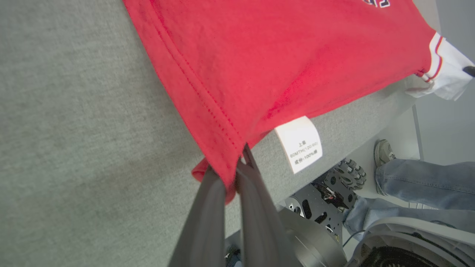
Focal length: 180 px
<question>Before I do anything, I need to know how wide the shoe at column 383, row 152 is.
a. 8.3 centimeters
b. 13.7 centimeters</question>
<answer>b</answer>
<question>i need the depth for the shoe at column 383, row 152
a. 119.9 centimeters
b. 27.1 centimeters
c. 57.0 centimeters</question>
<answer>a</answer>
